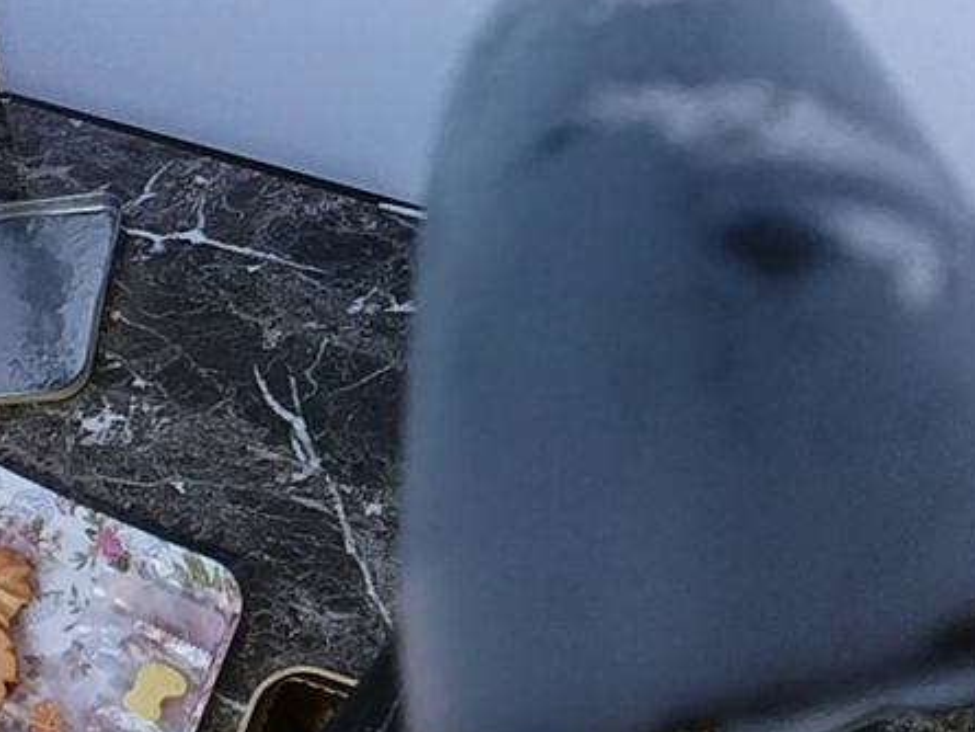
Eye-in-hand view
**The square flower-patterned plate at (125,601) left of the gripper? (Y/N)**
Y

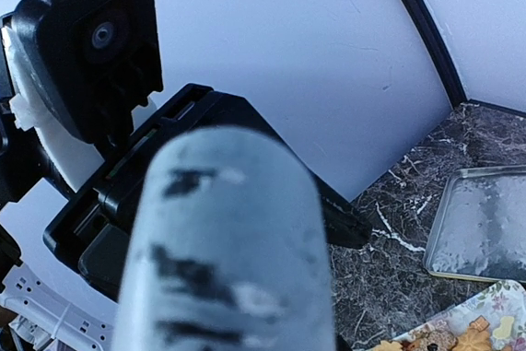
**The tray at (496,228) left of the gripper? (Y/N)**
N

